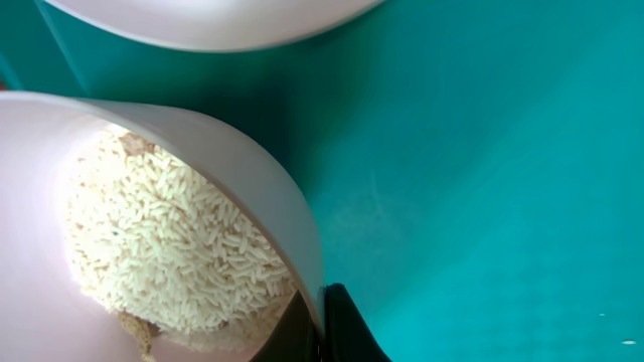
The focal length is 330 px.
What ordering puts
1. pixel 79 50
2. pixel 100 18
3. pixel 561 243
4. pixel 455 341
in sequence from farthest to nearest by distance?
pixel 455 341 > pixel 561 243 > pixel 79 50 > pixel 100 18

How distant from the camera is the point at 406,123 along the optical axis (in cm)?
12.2

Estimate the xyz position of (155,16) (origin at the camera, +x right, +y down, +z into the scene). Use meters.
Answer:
(-0.052, -0.051, 0.100)

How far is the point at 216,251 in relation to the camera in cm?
11.4

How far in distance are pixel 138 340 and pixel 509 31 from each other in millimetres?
174

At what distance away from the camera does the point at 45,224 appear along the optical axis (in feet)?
0.360

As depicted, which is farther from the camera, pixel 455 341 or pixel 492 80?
pixel 455 341

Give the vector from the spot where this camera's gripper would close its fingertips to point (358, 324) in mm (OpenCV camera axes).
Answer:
(8, -4, -28)

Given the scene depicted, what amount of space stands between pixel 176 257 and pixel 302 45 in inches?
3.39

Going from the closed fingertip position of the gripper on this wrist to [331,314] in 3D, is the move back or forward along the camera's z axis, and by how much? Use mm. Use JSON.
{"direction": "back", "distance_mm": 23}

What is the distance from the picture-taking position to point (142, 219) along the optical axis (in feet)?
0.367

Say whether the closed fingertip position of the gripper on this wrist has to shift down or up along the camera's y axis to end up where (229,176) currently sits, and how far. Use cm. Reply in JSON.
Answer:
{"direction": "up", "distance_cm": 3.5}

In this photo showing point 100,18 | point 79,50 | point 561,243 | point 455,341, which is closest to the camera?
point 100,18

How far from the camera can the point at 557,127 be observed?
0.119 metres

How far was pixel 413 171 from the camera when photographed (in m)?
0.130

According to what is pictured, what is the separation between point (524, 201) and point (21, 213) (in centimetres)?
18.2

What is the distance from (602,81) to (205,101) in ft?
0.460

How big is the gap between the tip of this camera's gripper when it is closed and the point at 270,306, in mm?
35

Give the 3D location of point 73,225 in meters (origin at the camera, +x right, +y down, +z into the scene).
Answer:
(-0.088, 0.015, 0.115)

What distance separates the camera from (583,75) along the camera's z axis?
0.110 meters

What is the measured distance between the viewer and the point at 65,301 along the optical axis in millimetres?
116

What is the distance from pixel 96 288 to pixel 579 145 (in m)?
0.189

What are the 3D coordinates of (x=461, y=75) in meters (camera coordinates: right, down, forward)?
(0.048, -0.037, 0.113)

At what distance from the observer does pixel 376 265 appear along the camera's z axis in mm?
154

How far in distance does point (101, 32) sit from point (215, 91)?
4.3 cm

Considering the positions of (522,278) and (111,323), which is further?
(522,278)

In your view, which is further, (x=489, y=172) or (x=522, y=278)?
(x=522, y=278)
